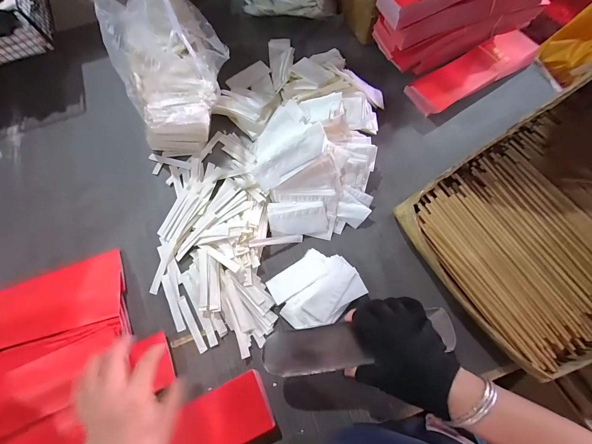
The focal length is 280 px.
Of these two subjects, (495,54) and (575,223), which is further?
(495,54)

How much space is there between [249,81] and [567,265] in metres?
0.636

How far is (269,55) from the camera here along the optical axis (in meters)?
0.610

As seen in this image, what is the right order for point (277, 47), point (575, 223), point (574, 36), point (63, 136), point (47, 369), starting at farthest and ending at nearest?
1. point (574, 36)
2. point (277, 47)
3. point (63, 136)
4. point (575, 223)
5. point (47, 369)

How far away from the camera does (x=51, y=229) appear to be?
48.9cm

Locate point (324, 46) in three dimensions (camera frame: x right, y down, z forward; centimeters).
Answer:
(6.2, -38.9, 61.6)

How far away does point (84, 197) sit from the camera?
20.12 inches

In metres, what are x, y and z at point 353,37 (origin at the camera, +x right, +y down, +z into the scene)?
(0.127, -0.412, 0.623)

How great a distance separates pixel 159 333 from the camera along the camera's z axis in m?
0.425

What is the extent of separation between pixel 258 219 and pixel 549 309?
43.3 centimetres

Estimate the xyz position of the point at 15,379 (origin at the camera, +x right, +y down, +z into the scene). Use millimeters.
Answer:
(-365, 205, 364)

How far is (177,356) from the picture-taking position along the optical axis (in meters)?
0.425

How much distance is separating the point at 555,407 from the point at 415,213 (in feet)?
2.191

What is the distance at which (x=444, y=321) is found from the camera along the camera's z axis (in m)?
0.376

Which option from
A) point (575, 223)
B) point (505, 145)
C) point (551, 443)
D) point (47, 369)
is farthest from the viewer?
point (505, 145)

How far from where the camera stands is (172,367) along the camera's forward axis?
0.412m

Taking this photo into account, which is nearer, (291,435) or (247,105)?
(291,435)

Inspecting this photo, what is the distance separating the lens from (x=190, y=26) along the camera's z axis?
0.504m

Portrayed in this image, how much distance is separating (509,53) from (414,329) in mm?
617

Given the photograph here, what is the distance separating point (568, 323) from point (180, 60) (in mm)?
714

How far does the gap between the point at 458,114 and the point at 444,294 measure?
0.364 m

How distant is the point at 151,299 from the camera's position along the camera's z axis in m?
0.451

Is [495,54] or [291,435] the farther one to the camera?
[495,54]
